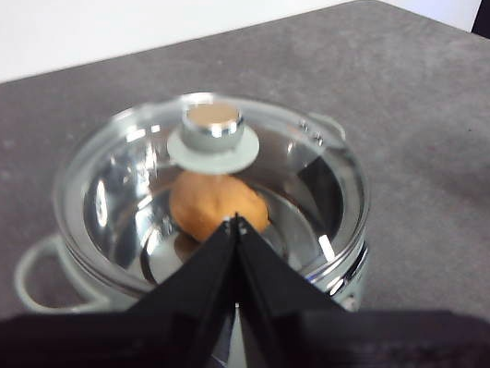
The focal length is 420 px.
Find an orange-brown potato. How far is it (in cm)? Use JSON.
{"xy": [204, 199], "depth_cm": 36.6}
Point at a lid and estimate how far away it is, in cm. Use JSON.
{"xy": [118, 197], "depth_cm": 37.8}
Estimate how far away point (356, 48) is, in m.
0.863
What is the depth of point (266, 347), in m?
0.077
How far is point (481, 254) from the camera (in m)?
0.445
